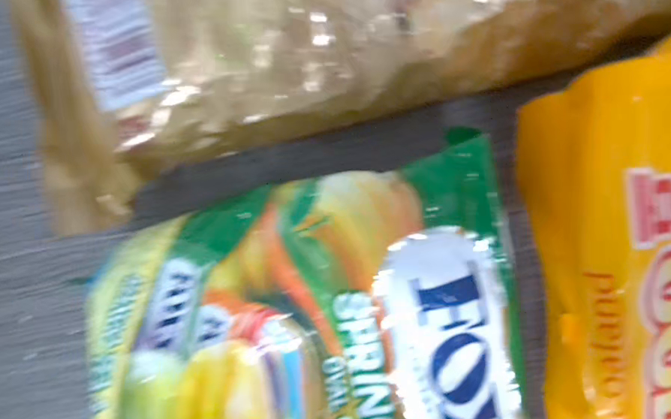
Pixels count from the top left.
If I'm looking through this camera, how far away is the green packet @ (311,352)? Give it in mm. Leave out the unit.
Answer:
151
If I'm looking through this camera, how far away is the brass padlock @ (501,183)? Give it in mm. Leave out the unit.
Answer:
Brass padlock not visible.
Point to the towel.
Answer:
Towel not found.
